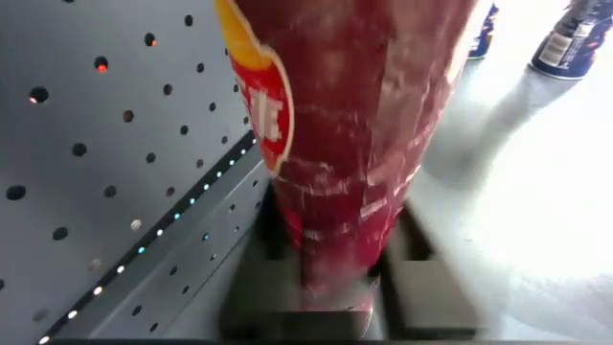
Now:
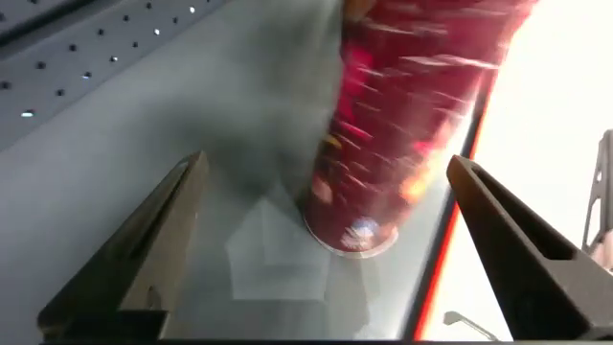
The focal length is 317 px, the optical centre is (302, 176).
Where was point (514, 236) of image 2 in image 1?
on the gripper
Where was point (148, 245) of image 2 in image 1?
on the gripper
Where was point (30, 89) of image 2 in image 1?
[157, 306]
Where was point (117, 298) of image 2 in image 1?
on the gripper
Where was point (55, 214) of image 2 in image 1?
out of view
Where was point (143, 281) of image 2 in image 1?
on the gripper
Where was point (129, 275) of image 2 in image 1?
on the gripper
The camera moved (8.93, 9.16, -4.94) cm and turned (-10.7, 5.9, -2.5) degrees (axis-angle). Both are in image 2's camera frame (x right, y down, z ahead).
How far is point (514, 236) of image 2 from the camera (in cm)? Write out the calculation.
Same point in image 1: it moves with the camera, so can't triangulate
Depth ≈ 8.4 cm
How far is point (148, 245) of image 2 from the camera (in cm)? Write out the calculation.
Same point in image 1: it moves with the camera, so can't triangulate
Depth ≈ 7.9 cm
